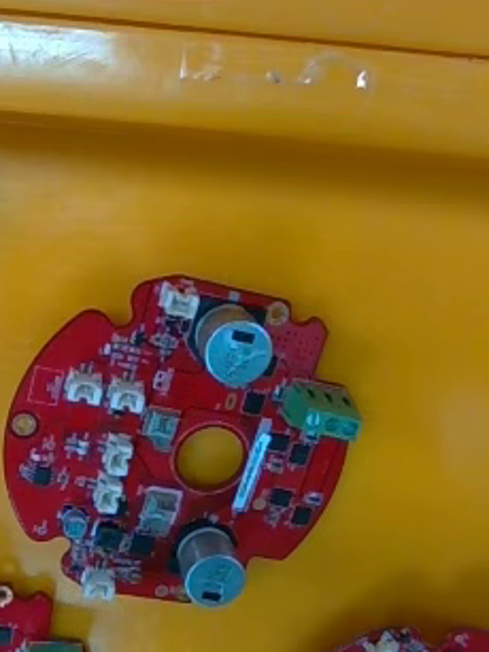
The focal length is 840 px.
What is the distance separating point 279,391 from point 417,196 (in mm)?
59

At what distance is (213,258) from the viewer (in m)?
0.214

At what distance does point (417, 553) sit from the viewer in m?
0.242

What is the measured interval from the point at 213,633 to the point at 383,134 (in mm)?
159

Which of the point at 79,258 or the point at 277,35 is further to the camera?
the point at 79,258

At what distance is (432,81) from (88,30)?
0.191 ft

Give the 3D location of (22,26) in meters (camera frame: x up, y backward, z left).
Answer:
(0.050, -0.139, 0.037)

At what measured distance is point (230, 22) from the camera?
0.466 feet

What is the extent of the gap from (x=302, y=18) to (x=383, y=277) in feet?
0.294

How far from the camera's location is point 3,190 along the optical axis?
20.5cm

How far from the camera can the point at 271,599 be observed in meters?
0.242

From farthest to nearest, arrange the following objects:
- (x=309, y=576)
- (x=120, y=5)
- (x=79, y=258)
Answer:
(x=309, y=576) → (x=79, y=258) → (x=120, y=5)

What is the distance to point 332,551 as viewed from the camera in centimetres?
23.9

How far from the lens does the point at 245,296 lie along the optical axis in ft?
0.696

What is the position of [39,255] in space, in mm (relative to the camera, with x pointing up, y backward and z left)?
(18, -210, 52)

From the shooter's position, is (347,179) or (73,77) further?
(347,179)

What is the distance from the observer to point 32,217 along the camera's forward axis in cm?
20.8

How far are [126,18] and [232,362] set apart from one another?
0.083 metres

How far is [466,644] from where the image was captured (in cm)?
23.6

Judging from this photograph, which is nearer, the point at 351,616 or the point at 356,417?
the point at 356,417

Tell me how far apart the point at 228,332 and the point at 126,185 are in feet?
0.152

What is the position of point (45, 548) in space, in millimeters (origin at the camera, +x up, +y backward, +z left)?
(-64, -231, 57)

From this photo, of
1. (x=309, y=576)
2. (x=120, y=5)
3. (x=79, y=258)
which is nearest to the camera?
(x=120, y=5)
